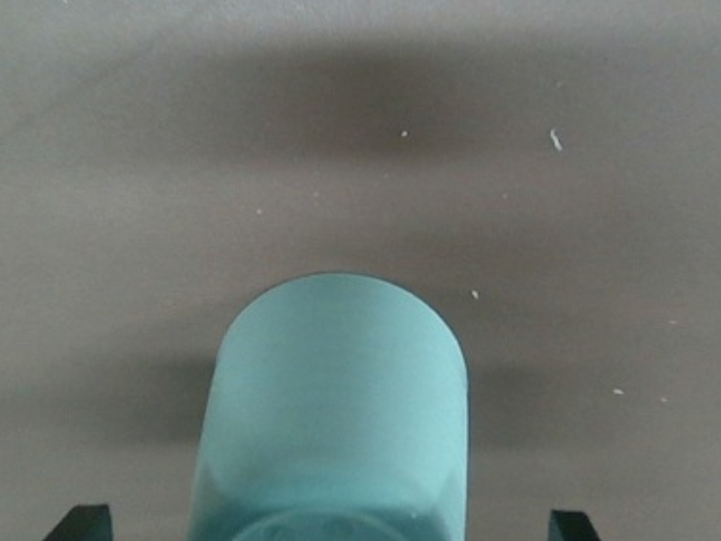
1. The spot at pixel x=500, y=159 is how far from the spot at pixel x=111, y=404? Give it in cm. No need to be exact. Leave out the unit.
13
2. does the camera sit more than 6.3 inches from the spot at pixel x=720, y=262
yes
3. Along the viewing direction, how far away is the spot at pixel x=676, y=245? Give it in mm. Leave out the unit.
203
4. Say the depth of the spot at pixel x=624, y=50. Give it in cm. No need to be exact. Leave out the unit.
19
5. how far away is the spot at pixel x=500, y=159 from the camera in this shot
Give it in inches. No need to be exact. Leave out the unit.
8
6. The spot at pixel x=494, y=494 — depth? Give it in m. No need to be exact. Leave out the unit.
0.23
